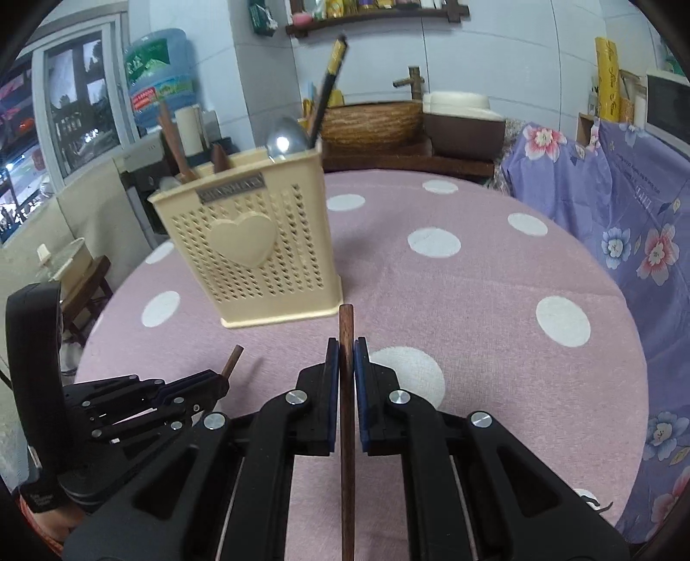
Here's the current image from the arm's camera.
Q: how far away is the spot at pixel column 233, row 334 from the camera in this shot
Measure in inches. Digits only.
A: 9.9
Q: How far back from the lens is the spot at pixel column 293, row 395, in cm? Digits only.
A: 7.9
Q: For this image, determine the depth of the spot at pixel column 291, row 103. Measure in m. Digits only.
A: 0.974
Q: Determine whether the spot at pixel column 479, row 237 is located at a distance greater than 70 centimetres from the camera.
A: no
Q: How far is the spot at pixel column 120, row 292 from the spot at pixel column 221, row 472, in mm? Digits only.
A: 473
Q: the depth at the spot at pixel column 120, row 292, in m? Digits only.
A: 0.347
